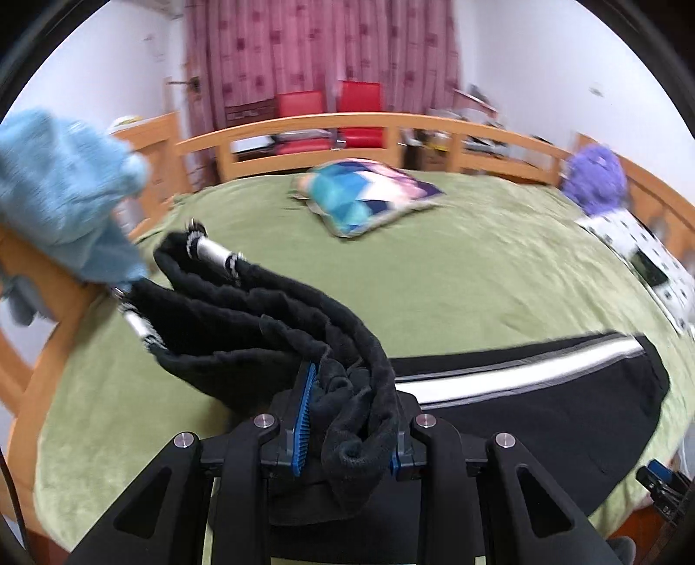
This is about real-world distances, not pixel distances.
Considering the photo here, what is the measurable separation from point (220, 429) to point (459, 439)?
30.4 centimetres

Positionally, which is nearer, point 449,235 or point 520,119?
point 449,235

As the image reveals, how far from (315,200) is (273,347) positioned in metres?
0.608

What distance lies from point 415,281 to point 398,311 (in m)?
0.088

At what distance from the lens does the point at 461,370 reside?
1.010ft

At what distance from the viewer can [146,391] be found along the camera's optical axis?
30.9 centimetres

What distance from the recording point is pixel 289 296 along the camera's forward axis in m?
0.140

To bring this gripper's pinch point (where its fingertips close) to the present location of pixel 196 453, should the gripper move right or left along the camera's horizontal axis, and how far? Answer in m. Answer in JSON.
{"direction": "left", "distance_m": 0.043}

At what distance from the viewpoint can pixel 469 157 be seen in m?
0.938

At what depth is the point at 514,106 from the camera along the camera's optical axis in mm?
1309

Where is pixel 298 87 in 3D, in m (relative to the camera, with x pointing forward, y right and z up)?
(1.617, -0.356, 1.724)

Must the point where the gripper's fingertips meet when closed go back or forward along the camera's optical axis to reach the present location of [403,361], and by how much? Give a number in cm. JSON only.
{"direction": "forward", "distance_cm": 18.7}

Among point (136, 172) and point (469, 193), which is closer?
point (136, 172)

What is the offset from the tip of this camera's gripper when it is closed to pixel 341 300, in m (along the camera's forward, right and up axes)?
(0.314, -0.003, 0.039)

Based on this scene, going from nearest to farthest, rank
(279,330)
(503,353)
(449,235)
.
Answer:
(279,330)
(503,353)
(449,235)

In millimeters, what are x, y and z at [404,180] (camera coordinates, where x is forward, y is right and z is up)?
(665, 167, 334)

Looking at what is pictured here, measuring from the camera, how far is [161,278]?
0.515 metres

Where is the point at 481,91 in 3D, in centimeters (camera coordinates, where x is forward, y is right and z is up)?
(144.5, 112.1, 171.4)

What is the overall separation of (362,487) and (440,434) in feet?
0.096

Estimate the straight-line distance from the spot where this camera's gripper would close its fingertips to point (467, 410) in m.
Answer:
0.221

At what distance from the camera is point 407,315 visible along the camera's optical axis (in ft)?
1.359

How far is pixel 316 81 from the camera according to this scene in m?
1.588

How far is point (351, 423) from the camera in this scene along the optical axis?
0.081 metres

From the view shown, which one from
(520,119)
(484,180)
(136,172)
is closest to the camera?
(136,172)

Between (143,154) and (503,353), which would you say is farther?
(143,154)

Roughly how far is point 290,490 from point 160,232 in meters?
0.900

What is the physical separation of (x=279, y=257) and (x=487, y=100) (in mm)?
2170
